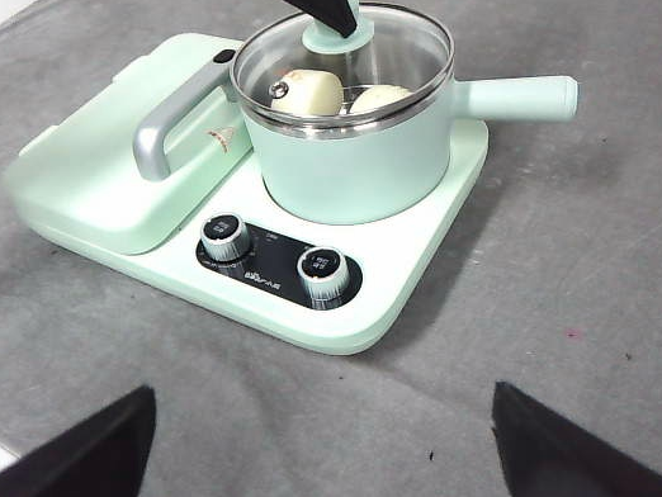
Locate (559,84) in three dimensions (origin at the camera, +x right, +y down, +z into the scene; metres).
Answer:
(0.154, -0.111, 0.393)

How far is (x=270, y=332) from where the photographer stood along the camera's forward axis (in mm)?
398

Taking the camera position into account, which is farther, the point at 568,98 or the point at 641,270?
the point at 641,270

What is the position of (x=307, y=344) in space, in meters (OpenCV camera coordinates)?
(-0.016, 0.064, 0.379)

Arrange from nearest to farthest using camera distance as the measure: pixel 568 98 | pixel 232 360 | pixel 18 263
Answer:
pixel 568 98 < pixel 232 360 < pixel 18 263

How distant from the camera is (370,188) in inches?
15.71

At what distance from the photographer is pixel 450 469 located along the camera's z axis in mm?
348

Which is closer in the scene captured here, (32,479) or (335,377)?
(32,479)

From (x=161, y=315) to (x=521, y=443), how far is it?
398 mm

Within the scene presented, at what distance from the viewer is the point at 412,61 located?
1.381ft

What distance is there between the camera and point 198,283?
0.409m

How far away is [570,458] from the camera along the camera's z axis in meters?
0.089

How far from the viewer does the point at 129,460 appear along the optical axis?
106mm

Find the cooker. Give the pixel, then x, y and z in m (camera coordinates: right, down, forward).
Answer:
(396, 288), at (0.043, 0.027, 0.379)

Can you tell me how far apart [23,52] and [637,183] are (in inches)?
31.61

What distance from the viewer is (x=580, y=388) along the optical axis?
371 mm

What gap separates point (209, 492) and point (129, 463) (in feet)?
0.923

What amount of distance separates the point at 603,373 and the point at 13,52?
0.858m

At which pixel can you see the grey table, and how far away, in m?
(618, 280), 0.422 m
